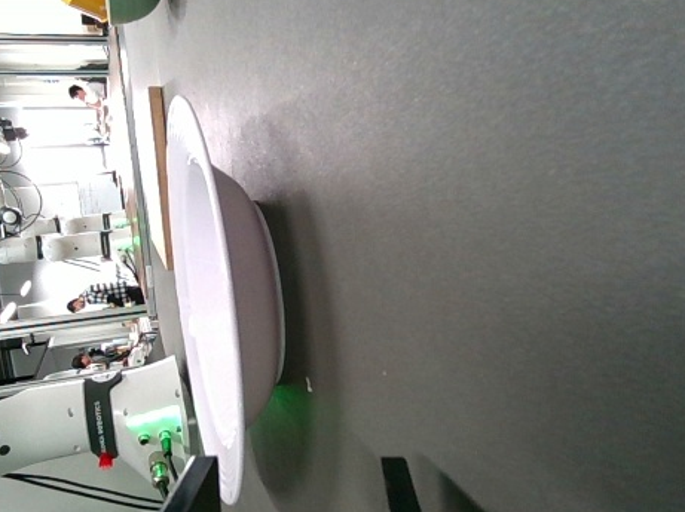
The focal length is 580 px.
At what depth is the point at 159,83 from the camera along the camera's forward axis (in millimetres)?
689

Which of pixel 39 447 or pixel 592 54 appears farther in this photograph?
pixel 39 447

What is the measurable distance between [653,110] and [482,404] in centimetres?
7.1

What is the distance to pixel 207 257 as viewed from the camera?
0.37m

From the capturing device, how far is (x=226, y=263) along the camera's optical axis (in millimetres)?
216

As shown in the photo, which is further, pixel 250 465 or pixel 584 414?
pixel 250 465

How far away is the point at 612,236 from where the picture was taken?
9.2 centimetres

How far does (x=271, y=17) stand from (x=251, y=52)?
3.7 cm

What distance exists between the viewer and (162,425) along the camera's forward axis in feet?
2.63

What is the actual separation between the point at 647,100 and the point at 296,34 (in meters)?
0.16

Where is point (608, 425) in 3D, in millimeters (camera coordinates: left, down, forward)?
(-44, 28, 95)

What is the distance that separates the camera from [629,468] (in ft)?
0.30

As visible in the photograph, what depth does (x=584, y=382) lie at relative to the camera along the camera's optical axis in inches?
3.93

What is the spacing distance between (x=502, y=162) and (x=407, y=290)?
0.05m

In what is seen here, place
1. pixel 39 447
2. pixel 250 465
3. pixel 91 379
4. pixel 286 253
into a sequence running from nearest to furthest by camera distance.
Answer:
pixel 286 253, pixel 250 465, pixel 39 447, pixel 91 379

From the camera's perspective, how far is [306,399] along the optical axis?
25.4 centimetres

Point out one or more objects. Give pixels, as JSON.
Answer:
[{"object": "plate", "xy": [219, 304]}]

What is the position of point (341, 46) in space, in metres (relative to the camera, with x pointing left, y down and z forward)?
(0.001, -0.066, 0.185)
